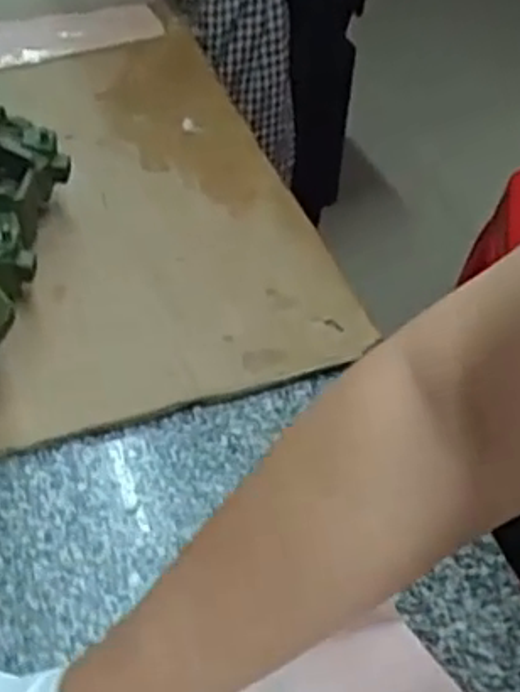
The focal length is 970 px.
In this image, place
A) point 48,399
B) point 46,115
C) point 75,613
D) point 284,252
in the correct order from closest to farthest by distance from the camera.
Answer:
point 75,613 < point 48,399 < point 284,252 < point 46,115

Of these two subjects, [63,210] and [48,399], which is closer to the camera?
[48,399]

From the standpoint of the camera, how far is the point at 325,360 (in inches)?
27.93

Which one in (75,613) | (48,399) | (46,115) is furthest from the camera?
(46,115)

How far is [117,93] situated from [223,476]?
1.578 ft

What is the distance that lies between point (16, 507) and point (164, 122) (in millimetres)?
450

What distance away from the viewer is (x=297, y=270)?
0.77 metres

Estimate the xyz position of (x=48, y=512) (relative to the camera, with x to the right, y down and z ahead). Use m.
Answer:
(-0.136, 0.107, 0.617)

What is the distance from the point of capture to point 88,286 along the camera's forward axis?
2.491 feet

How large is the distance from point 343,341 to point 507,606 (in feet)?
0.75

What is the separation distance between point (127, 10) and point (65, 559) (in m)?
0.68

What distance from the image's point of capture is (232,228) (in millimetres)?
814

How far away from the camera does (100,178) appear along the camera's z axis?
860 millimetres

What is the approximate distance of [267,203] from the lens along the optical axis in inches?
32.63

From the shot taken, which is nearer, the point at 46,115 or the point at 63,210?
the point at 63,210

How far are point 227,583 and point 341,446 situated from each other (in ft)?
0.23

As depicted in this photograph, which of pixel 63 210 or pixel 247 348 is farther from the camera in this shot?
pixel 63 210

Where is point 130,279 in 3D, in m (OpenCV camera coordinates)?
(-0.101, -0.051, 0.766)

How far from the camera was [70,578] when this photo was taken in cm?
58.4

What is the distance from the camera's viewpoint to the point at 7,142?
0.78m

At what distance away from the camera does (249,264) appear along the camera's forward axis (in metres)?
0.78

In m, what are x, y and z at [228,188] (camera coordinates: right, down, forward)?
(-0.027, -0.133, 0.852)

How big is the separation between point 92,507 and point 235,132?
1.402 ft
